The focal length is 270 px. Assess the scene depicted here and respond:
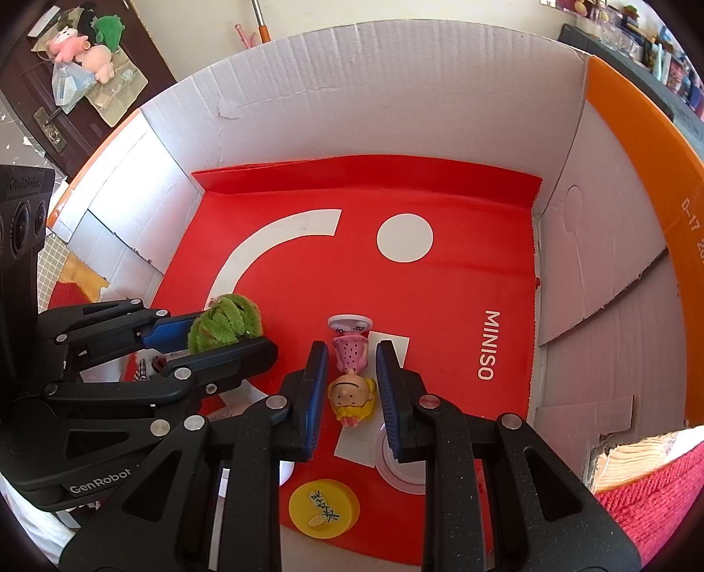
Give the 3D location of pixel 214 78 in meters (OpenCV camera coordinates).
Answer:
(-0.080, -0.121, 0.114)

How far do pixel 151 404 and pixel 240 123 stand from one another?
161 mm

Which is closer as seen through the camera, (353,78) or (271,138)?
(353,78)

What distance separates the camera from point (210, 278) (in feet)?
0.559

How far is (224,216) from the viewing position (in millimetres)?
194

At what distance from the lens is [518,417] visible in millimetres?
63

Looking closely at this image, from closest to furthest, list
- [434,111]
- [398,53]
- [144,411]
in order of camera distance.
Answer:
[144,411]
[398,53]
[434,111]

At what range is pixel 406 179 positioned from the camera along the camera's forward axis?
0.498 feet

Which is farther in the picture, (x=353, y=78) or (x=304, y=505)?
(x=353, y=78)

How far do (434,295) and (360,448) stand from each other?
82 mm

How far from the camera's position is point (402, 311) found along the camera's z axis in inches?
5.22

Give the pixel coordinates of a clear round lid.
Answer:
[403, 471]

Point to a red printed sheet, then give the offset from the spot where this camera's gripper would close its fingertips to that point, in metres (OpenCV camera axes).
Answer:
(440, 286), offset (0.045, -0.034, 0.004)

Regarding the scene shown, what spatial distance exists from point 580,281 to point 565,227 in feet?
0.107

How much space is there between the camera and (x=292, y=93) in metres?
0.120

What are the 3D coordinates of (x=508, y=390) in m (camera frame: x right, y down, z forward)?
(0.072, 0.050, 0.102)

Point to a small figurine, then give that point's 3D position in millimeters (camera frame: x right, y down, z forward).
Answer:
(352, 387), at (1, 44, 106)

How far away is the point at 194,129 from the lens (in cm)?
14.8

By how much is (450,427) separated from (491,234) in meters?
0.111

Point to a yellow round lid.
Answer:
[324, 508]

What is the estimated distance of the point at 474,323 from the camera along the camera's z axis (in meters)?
0.121
